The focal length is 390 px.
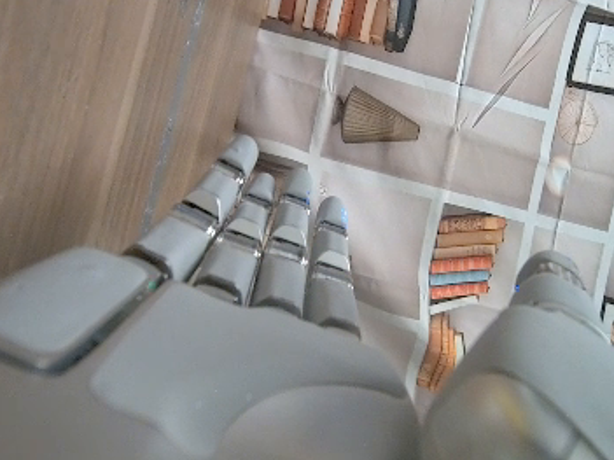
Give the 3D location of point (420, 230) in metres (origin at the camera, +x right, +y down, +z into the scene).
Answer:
(0.176, 0.000, 0.600)

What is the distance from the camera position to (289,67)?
571 mm

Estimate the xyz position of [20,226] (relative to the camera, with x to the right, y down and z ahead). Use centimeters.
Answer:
(-12.2, -0.2, 16.7)

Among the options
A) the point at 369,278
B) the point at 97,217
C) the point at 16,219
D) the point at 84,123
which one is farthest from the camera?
the point at 369,278

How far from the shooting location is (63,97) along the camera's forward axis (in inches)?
6.80

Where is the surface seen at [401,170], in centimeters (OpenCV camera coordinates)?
(14.4, -8.4, 59.1)

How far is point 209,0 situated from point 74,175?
203 mm

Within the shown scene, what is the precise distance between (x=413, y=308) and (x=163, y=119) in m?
0.442

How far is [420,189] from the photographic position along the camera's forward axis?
59.5 cm

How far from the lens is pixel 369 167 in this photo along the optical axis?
588 millimetres

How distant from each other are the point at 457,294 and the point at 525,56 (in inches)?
13.92

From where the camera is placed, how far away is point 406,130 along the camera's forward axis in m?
0.586

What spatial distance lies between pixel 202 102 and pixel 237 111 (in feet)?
0.598

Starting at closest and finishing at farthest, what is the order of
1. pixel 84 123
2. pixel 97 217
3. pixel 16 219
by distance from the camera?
pixel 16 219 → pixel 84 123 → pixel 97 217

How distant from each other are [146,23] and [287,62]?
366 millimetres

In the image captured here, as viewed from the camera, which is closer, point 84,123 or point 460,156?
point 84,123

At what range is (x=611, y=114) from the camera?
1.979ft

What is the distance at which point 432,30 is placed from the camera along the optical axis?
578 mm

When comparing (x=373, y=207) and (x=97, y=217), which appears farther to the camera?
(x=373, y=207)

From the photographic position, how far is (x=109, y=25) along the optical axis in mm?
194

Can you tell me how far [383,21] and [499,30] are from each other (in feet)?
0.584

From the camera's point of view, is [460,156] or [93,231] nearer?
[93,231]

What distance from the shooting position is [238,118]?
0.570 meters
